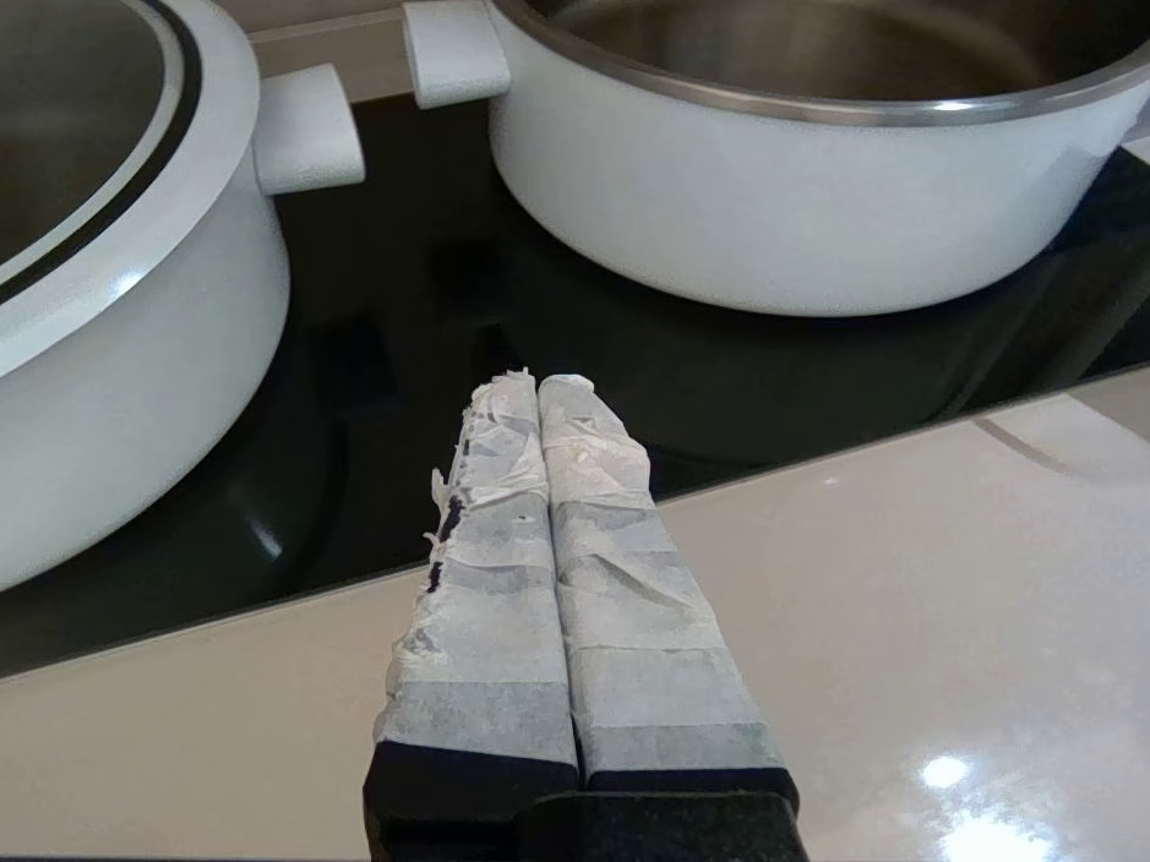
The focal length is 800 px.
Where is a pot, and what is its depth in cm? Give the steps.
Location: (786, 208)
Edges: (494, 158), (1107, 158)
Span in the image = 1107 - 494 = 613 px
Real span ≈ 27.5 cm
Depth = focal length · real span / span in the image = 800 · 27.5 / 613 = 35.9 cm
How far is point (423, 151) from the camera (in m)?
0.482
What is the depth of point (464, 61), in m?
0.356
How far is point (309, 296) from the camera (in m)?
0.403
